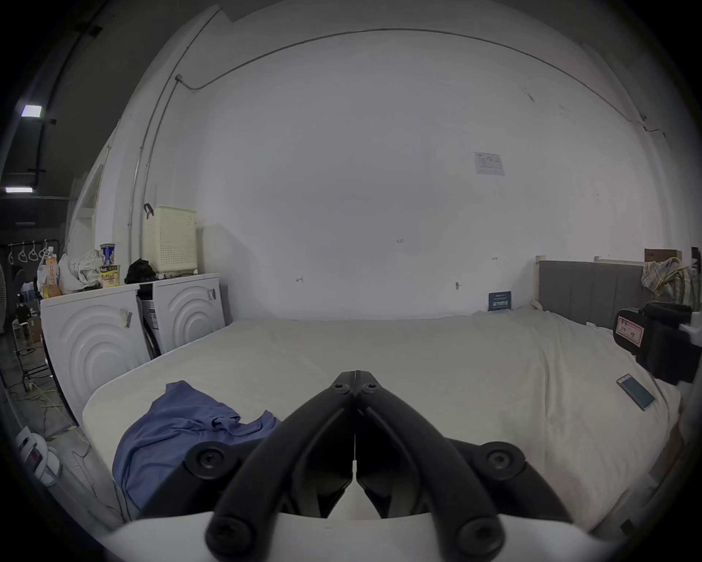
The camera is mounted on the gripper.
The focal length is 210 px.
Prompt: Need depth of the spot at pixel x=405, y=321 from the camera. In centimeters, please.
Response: 109.4

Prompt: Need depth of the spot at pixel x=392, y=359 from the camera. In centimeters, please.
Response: 68.3

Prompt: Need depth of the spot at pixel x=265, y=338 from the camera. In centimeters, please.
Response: 92.1

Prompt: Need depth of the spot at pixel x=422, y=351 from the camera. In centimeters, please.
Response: 71.8

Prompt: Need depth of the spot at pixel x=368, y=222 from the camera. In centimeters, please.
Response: 122.5

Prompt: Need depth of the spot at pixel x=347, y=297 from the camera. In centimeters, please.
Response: 128.4

